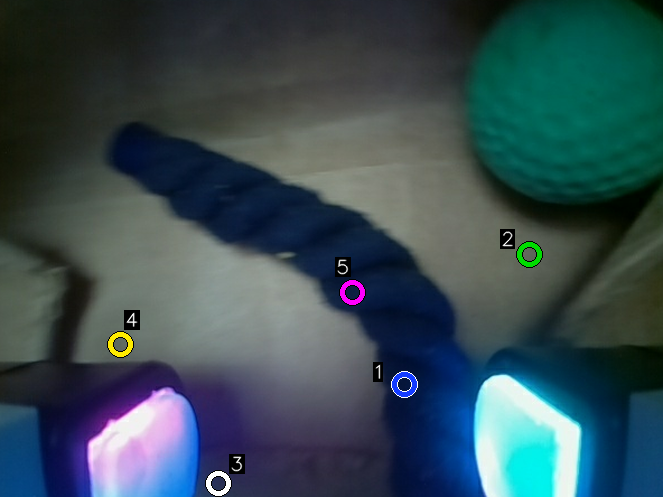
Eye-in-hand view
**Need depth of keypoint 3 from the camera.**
77 millimeters

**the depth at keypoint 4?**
83 millimeters

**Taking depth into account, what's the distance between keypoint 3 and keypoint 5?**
52 millimeters

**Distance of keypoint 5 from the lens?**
71 millimeters

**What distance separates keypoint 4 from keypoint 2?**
95 millimeters

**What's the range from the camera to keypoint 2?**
80 millimeters

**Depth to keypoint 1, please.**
67 millimeters

